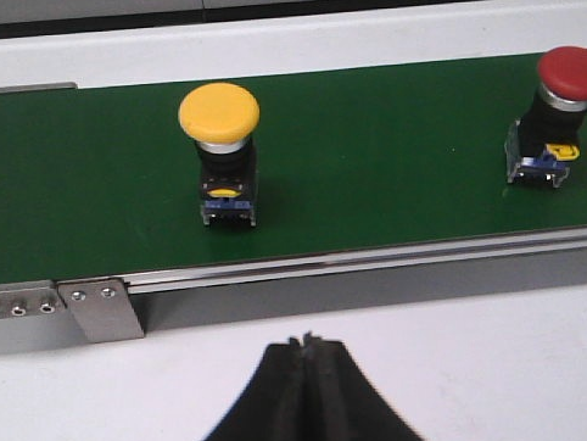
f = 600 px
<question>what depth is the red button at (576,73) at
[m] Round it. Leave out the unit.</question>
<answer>0.31</answer>
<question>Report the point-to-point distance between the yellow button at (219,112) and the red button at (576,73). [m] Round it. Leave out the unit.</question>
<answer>0.18</answer>
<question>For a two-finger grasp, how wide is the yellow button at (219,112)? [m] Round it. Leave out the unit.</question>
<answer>0.04</answer>
